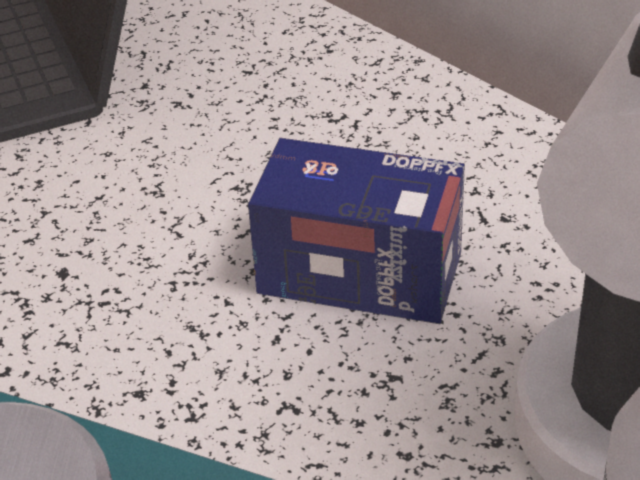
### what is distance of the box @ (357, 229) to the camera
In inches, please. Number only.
31.1

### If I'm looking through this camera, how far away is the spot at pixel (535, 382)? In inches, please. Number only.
29.2

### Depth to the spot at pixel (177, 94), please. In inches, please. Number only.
39.7

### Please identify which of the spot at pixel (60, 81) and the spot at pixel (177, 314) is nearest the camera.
spot at pixel (177, 314)

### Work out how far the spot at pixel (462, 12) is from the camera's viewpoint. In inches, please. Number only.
41.8

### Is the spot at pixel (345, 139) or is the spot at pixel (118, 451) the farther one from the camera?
spot at pixel (345, 139)

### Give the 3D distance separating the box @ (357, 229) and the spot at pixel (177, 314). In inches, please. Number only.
5.1

